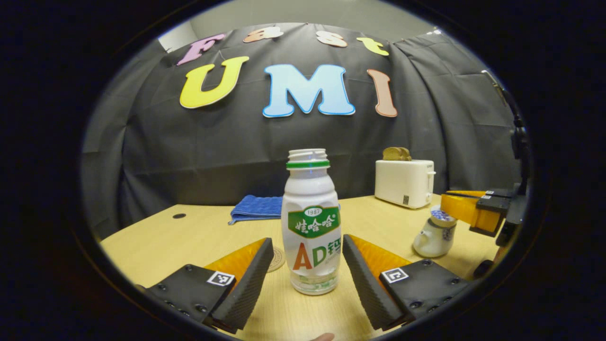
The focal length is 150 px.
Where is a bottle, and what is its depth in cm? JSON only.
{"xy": [311, 222], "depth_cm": 11.4}
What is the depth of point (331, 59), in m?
0.53
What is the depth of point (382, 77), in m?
0.57
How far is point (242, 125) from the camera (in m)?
0.53
